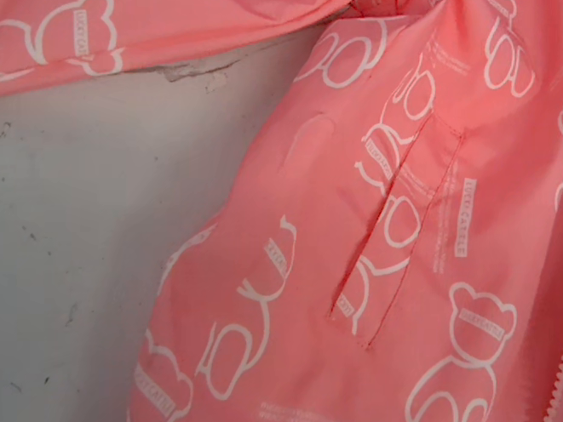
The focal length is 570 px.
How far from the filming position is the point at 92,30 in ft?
0.70

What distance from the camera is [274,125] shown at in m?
0.22

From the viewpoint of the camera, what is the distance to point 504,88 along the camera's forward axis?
0.836 ft

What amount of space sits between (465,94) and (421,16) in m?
0.05

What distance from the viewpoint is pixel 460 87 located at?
0.25 meters

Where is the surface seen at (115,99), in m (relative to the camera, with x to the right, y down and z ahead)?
(-0.065, -0.043, 0.242)

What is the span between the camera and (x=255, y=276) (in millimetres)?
210

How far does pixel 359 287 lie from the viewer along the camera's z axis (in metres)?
0.23

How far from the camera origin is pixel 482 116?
25.6 cm

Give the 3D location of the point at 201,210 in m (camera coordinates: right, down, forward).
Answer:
(-0.030, -0.001, 0.239)

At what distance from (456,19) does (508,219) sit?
89 mm

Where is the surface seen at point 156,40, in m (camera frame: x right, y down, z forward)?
(-0.045, -0.061, 0.220)

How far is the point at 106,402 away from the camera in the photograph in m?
0.22

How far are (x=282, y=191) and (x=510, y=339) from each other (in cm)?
11.5

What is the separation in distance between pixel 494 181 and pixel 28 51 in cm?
19.3

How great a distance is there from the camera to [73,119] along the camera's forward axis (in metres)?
0.24

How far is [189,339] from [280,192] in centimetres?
5.6

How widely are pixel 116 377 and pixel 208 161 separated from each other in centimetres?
8.4
